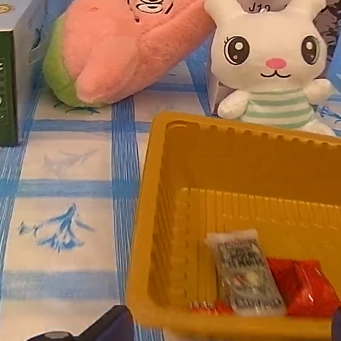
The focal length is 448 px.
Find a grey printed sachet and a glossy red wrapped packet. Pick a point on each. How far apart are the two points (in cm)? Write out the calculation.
Grey printed sachet: at (244, 273), depth ≈ 33.0 cm
Glossy red wrapped packet: at (304, 286), depth ≈ 31.5 cm
Offset across the image ≈ 4.3 cm
Depth offset = 33.0 - 31.5 = 1.5 cm
Total distance = √(offset across the image² + depth offset²) = √(4.3² + 1.5²) = 4.6 cm
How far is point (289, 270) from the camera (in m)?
0.339
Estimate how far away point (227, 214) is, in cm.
40.2
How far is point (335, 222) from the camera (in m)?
0.426
